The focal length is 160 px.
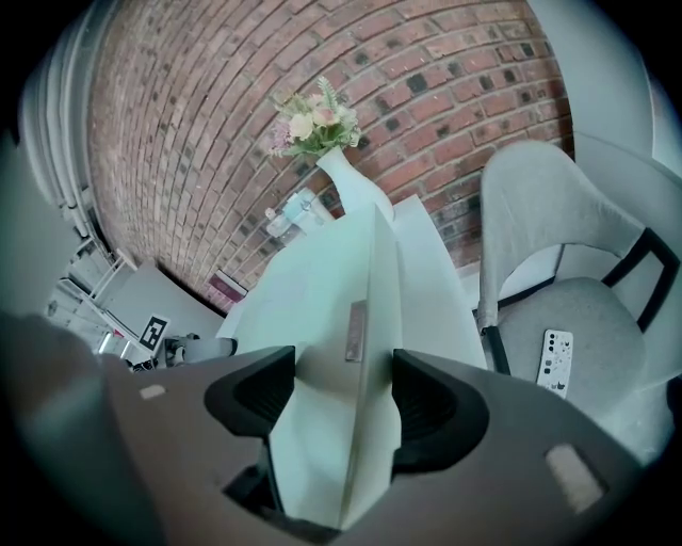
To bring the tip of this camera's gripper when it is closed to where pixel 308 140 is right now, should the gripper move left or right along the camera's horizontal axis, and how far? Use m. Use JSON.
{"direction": "left", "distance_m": 0.050}

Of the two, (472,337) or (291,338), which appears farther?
(472,337)

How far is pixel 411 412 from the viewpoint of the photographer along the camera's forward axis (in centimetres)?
6.2

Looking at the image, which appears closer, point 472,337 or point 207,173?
point 472,337

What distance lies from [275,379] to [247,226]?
627 mm

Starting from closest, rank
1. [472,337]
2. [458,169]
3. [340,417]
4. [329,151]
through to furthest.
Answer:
[340,417] < [472,337] < [329,151] < [458,169]

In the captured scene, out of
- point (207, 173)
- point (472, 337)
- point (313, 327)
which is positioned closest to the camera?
point (313, 327)

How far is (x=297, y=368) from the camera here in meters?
0.095

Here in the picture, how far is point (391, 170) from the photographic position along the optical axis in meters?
0.368

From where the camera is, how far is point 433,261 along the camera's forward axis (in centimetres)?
22.7

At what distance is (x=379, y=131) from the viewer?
30.7 centimetres

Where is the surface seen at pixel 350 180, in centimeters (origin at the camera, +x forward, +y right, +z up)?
(29.3, 1.0, 17.5)

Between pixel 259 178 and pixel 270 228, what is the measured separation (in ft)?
0.573

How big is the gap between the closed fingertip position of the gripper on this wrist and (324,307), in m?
0.028

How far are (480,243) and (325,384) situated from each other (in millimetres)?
648

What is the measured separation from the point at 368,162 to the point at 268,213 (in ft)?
0.975

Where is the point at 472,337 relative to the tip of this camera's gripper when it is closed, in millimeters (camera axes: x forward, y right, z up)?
(31, 143, -19)

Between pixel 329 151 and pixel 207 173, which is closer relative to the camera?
pixel 329 151

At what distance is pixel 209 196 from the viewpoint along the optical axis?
466 millimetres

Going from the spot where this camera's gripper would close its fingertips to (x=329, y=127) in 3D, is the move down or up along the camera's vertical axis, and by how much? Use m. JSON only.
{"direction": "up", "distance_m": 0.279}

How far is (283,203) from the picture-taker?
472 mm

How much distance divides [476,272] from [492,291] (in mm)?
436

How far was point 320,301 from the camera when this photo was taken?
0.374 feet

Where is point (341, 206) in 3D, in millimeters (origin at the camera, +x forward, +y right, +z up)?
(462, -10, 189)

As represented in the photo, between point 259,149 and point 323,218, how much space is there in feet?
0.937

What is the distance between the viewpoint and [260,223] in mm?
538

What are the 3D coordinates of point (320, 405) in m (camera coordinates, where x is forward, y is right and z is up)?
(0.073, -0.013, -0.075)
